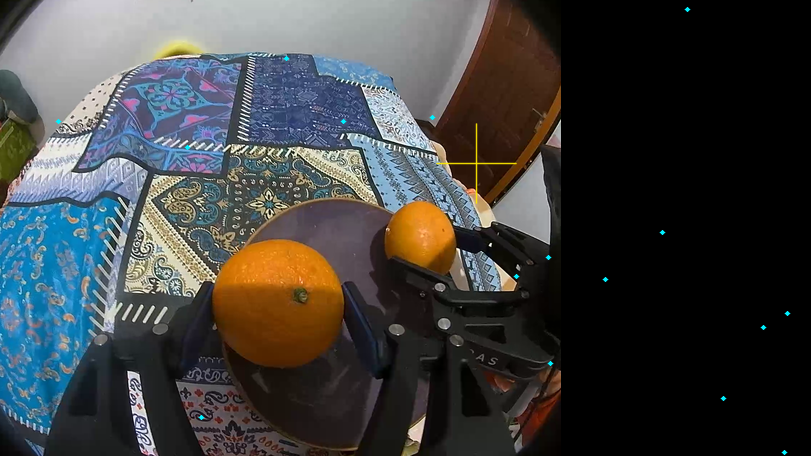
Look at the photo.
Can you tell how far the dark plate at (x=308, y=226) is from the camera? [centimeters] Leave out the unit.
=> 17.0
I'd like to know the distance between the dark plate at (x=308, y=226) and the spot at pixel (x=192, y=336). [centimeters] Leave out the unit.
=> 12.0
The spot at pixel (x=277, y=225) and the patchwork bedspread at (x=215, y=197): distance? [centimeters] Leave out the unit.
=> 6.9
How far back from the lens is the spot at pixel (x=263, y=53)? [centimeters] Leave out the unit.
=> 35.0
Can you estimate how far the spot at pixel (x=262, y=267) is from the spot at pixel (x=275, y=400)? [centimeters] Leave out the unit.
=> 8.4
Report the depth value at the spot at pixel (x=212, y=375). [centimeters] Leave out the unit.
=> 11.2
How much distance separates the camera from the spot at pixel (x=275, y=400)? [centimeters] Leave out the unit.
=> 10.1
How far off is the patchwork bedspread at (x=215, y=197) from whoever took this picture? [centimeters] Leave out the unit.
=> 19.3
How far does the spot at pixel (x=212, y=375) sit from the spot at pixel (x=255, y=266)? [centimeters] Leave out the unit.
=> 8.4
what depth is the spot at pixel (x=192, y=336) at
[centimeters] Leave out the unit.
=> 7.2
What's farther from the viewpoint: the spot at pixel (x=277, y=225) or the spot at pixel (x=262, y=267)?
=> spot at pixel (x=277, y=225)
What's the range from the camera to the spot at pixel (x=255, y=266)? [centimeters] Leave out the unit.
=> 9.4
